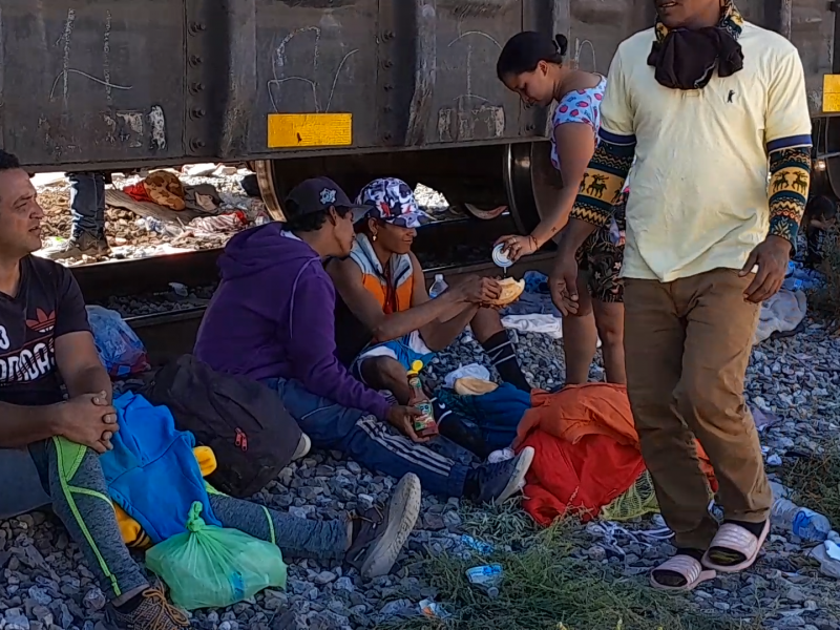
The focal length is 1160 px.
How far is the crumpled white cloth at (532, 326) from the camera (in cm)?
641.0
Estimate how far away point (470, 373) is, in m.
5.305
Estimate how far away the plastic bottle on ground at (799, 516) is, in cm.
391.2
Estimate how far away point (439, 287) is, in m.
6.141
